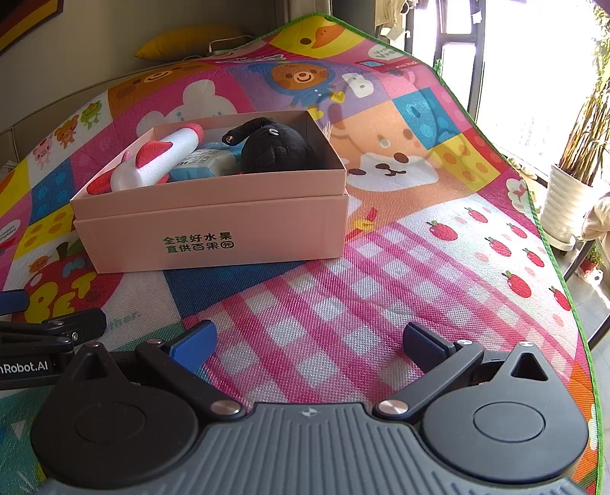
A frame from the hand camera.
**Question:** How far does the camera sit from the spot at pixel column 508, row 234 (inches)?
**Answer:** about 10.3 in

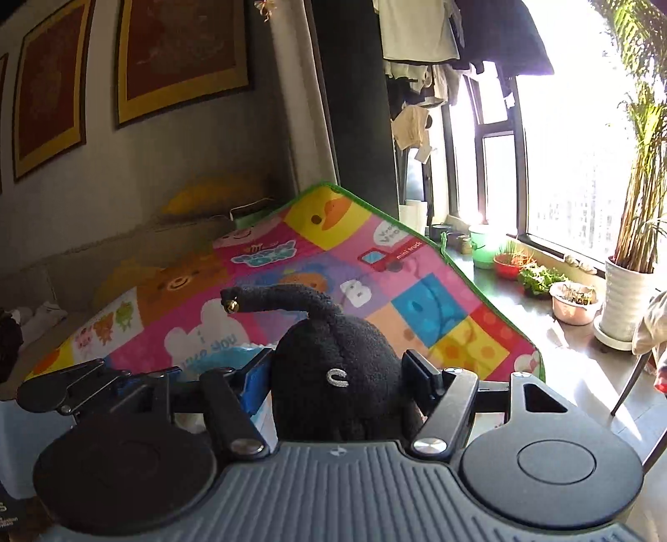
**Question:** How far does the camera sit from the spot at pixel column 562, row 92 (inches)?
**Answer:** about 55.4 in

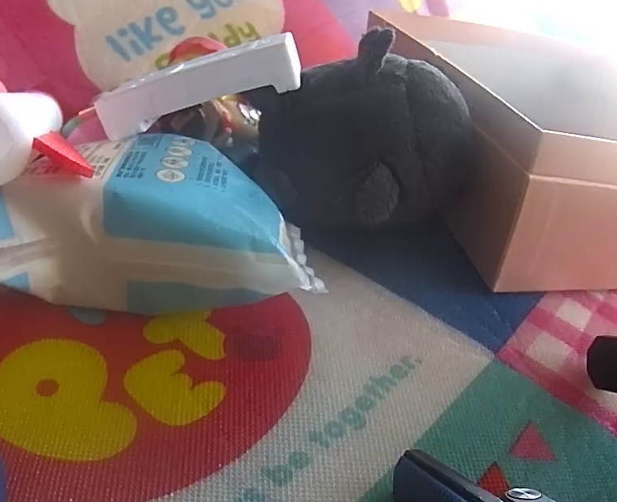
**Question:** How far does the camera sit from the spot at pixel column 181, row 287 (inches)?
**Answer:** about 7.0 in

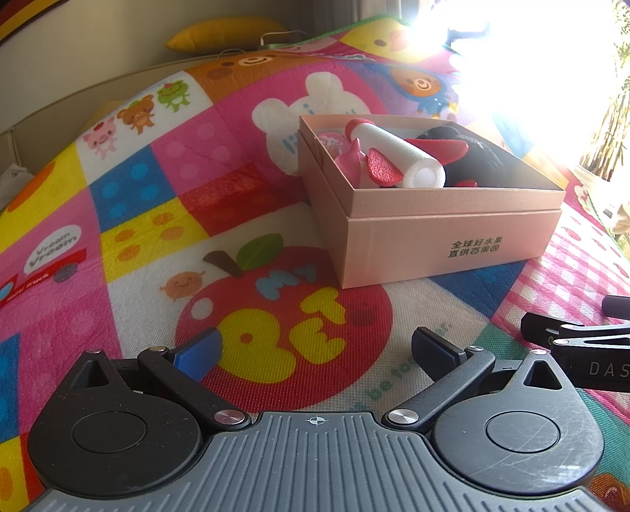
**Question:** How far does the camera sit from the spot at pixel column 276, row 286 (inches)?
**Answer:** about 7.4 in

